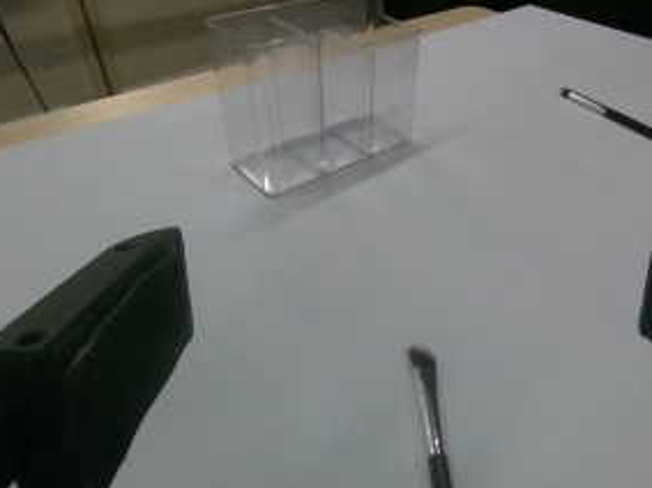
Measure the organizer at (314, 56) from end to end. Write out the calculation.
True span ≈ 13.2 cm
Edges: (223, 109), (416, 75)
Span in the image = √((416 - 223)² + (109 - 75)²) = 196 px
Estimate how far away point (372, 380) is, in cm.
21.9
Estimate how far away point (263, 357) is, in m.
0.23
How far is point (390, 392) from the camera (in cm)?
21.6
